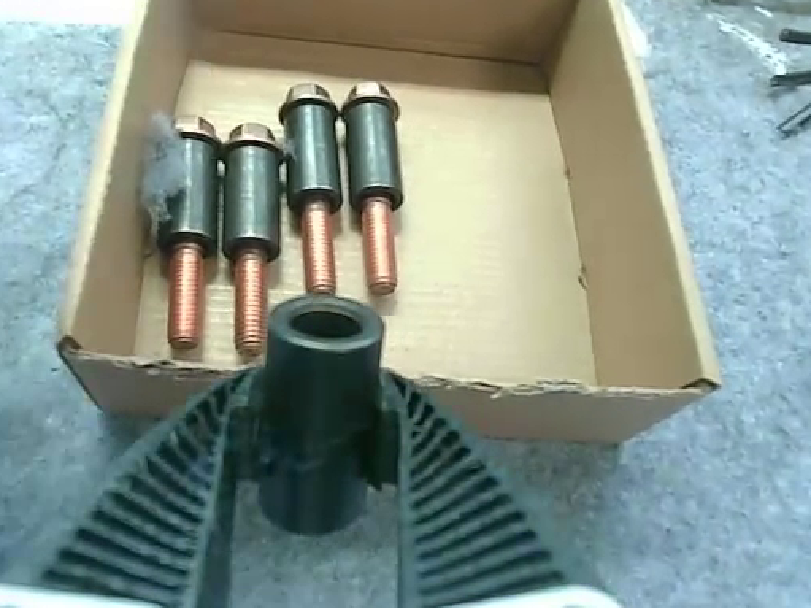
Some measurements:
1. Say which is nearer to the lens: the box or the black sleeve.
The black sleeve.
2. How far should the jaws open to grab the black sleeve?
2.0 centimetres.
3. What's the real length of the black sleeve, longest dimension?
3.8 centimetres.
